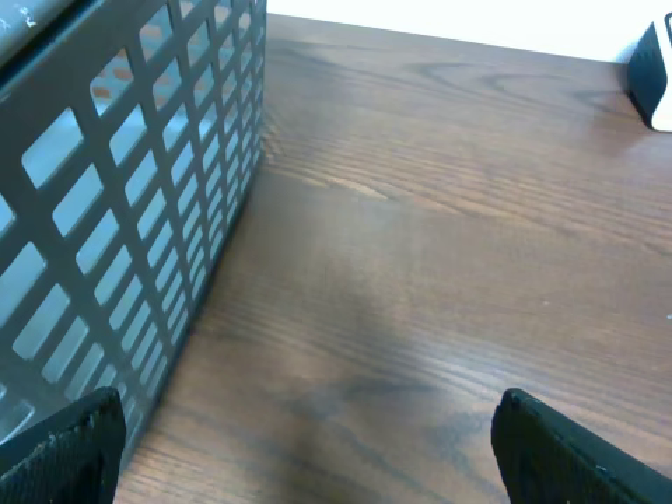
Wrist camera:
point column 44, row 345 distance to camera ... 5.7 in
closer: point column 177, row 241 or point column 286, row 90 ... point column 177, row 241
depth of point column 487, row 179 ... 18.7 in
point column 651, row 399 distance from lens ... 13.5 in
